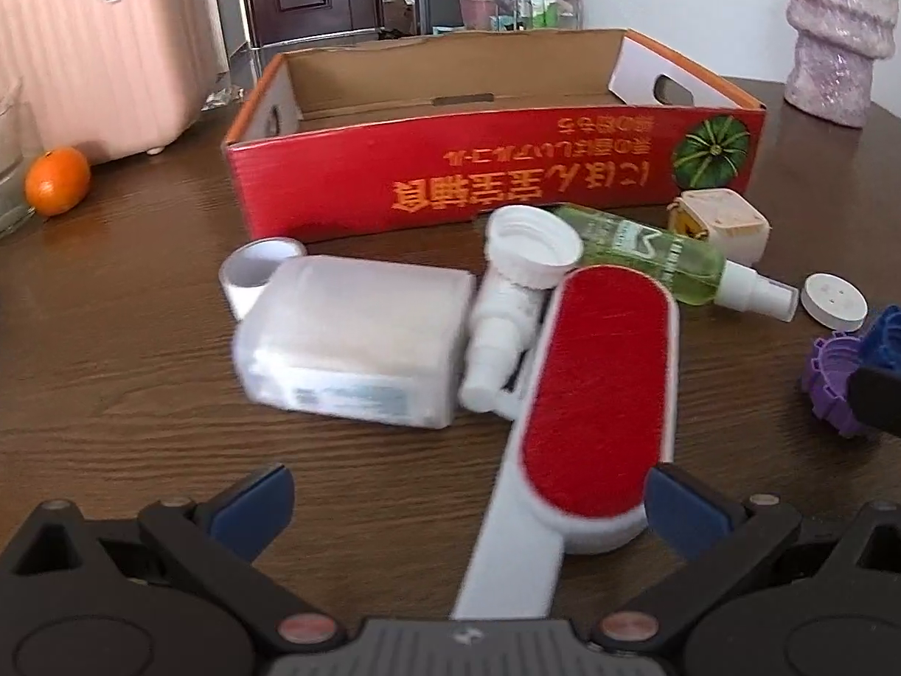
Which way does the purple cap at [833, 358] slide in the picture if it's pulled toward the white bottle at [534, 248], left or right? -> Left
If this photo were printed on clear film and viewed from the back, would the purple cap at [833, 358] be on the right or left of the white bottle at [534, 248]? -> Left
